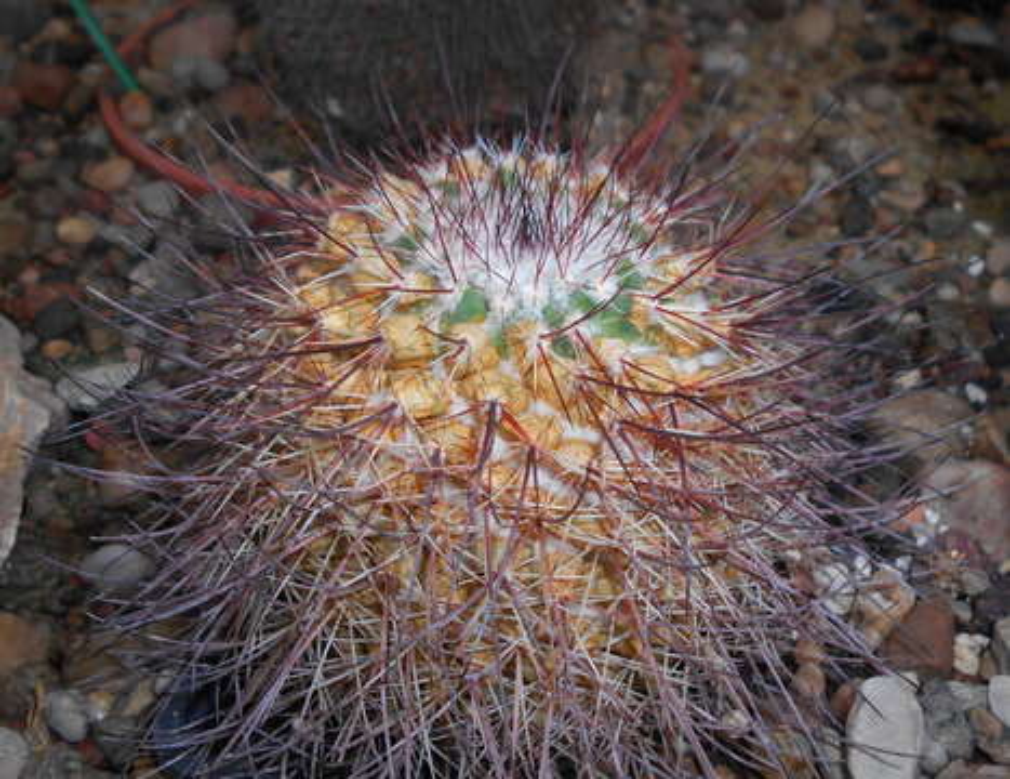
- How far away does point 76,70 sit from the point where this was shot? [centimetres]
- The camera is 38.9 cm from point 76,70.
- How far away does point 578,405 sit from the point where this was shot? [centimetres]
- The camera is 24.3 cm from point 578,405.
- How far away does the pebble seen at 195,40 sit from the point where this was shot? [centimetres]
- The camera is 39.0 cm from the pebble seen at 195,40.
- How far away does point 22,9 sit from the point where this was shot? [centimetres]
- The camera is 39.3 cm from point 22,9.
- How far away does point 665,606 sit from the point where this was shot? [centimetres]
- The camera is 24.7 cm from point 665,606.
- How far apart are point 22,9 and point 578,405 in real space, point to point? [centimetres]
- About 21.7 cm.
